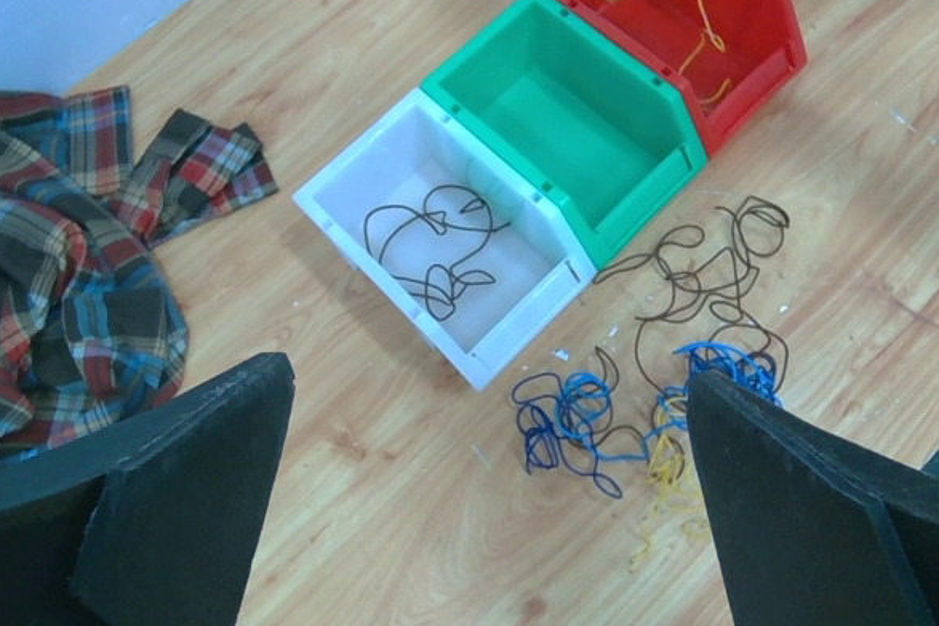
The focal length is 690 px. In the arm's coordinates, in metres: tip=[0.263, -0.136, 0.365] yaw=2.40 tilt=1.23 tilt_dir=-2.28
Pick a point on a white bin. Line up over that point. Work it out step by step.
White bin: at (419, 154)
Going straight down, the gripper lands at: (542, 495)
Gap right in the image ≈ -0.092 m
Gap up in the image ≈ 0.253 m
Image right, in the arm's axes = (cos(yaw), sin(yaw)) = (cos(2.40), sin(2.40)) = (-0.737, 0.675)
Image up, in the arm's axes = (-sin(yaw), cos(yaw)) = (-0.675, -0.737)
Move = gap right × image right + gap up × image up = -0.092 × (-0.737, 0.675) + 0.253 × (-0.675, -0.737) = (-0.103, -0.249) m
Goal = tip + move = (0.263, -0.136) + (-0.103, -0.249) = (0.160, -0.385) m
Length of the move = √((-0.103)² + (-0.249)²) = 0.269 m
Lined up before moving (within 0.02 m)? 0.269 ≥ 0.02, so no
